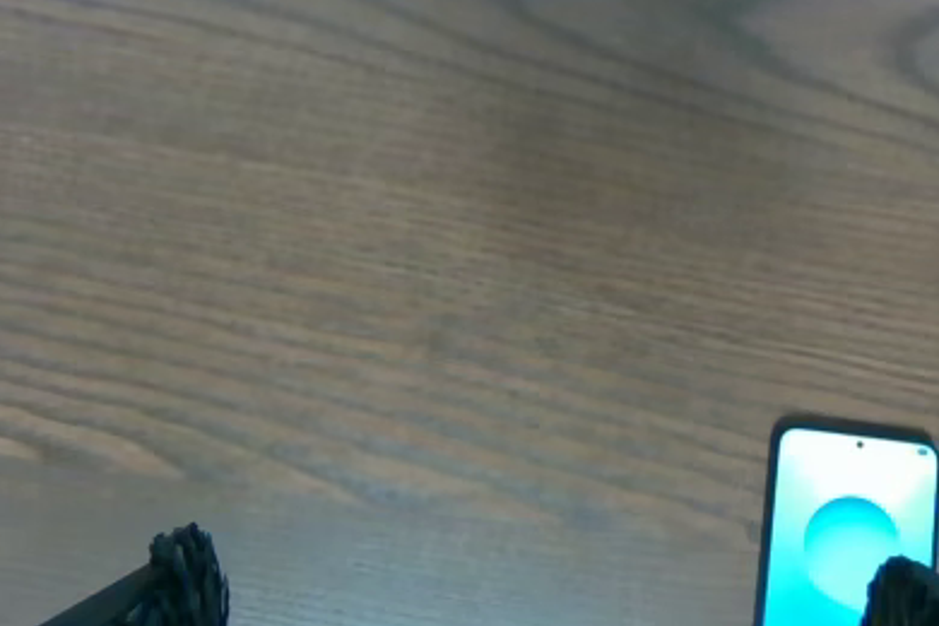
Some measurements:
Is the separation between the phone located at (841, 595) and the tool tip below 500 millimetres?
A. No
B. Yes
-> B
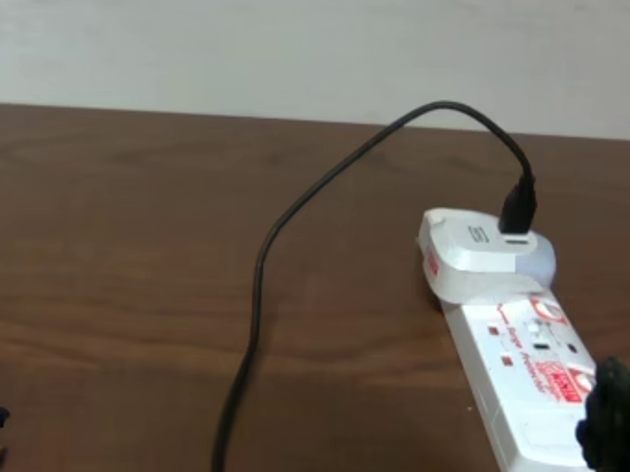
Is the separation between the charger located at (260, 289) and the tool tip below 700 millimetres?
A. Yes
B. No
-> A
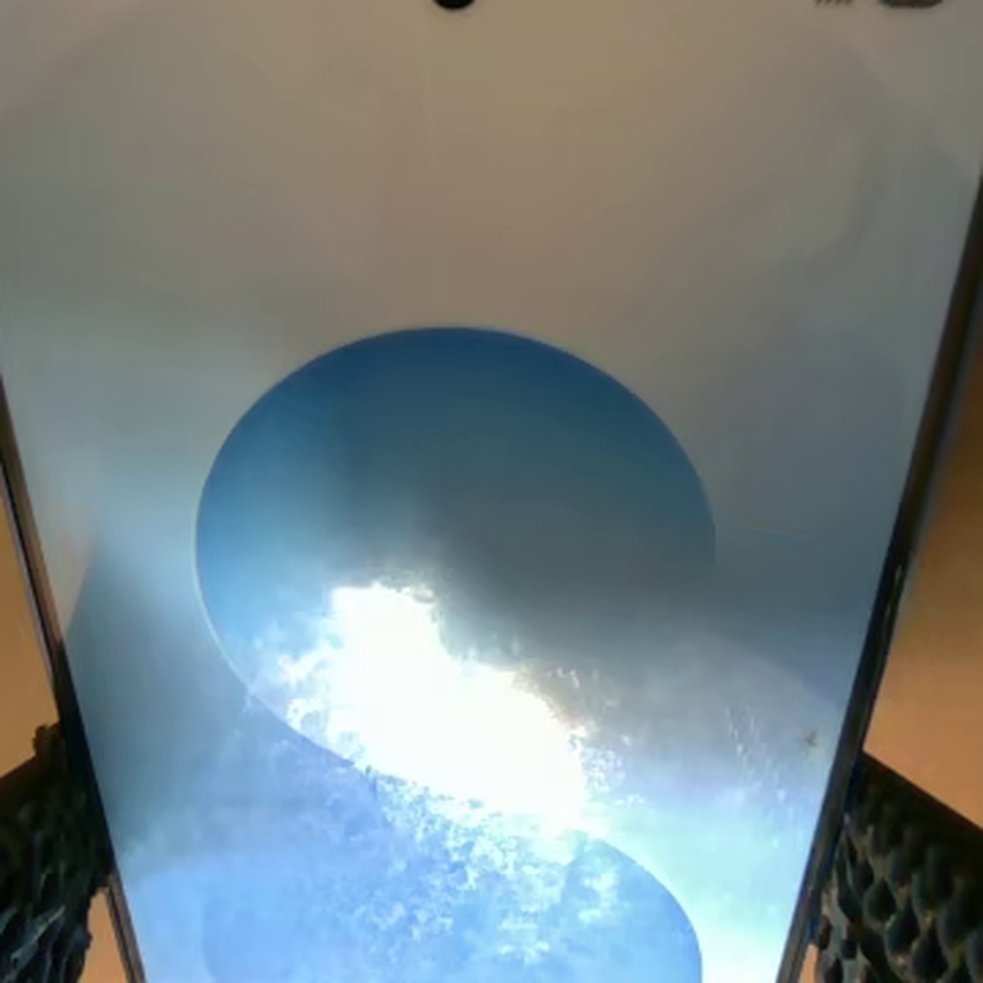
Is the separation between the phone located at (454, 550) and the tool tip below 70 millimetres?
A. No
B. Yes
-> B
